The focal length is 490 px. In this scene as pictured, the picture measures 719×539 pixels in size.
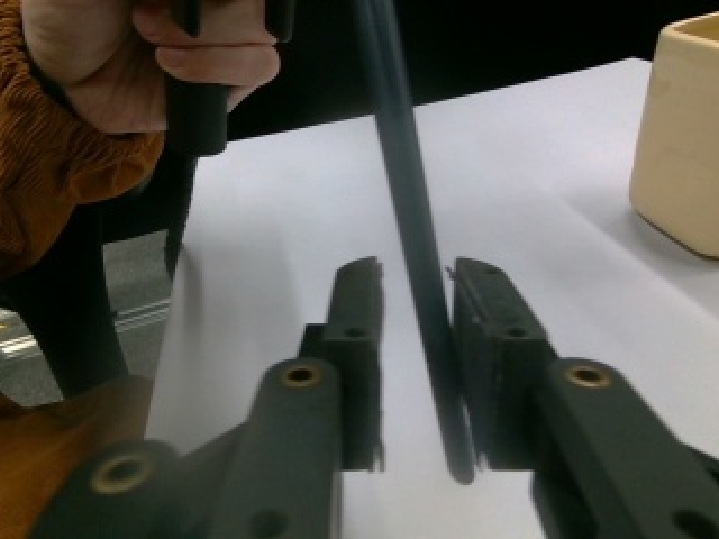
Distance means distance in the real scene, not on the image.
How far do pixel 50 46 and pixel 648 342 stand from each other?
28.3 centimetres

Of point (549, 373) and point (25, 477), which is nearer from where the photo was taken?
point (549, 373)

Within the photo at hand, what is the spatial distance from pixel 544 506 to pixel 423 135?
0.423 metres

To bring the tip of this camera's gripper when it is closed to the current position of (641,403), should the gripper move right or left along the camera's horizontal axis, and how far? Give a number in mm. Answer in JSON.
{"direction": "right", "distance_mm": 23}

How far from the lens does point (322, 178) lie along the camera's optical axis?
0.420 meters

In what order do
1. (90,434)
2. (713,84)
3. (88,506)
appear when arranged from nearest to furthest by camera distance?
1. (88,506)
2. (713,84)
3. (90,434)

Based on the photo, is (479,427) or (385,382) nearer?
(479,427)

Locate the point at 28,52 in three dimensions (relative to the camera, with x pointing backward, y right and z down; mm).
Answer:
(-206, -138, -90)

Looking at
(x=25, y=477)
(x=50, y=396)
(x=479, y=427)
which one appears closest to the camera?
(x=479, y=427)

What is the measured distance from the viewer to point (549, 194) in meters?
0.343

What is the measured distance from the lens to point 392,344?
0.253 meters

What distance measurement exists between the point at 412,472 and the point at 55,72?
0.217m

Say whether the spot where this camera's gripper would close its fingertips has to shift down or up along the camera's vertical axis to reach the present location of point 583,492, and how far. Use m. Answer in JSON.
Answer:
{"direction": "down", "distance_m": 0.018}

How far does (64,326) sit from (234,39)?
1.233 feet

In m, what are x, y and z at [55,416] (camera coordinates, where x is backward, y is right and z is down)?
(-0.360, -0.221, 0.107)

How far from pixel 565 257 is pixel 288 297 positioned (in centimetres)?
16.7

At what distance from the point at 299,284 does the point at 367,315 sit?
226 millimetres

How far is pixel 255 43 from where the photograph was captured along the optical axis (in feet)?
0.583

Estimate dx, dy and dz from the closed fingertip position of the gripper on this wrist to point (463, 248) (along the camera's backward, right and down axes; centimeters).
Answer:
(-19.6, 5.4, -2.0)

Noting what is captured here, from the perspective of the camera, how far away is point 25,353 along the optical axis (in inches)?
52.77

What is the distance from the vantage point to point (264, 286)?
0.311m

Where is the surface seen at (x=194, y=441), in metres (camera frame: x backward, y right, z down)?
(-0.225, -0.075, 0.079)

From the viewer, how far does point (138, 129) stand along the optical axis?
0.702 feet

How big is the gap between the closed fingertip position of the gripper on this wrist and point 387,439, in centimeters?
11.8

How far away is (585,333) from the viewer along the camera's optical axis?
0.237 meters

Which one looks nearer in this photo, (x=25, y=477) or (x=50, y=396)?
(x=25, y=477)

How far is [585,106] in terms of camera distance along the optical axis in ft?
1.497
